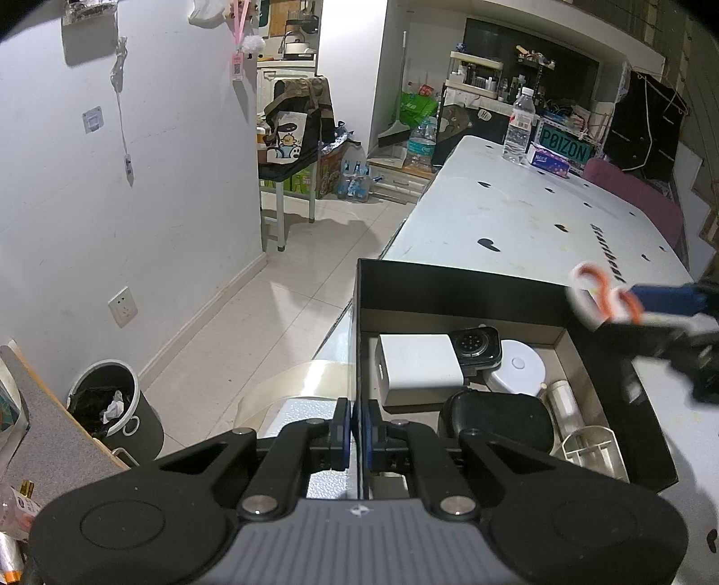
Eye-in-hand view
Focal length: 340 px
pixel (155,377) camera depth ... 100.8 cm
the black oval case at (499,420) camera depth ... 18.2 cm
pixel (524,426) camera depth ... 17.9 cm
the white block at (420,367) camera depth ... 20.8 cm
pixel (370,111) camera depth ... 178.0 cm
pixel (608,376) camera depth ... 20.1 cm
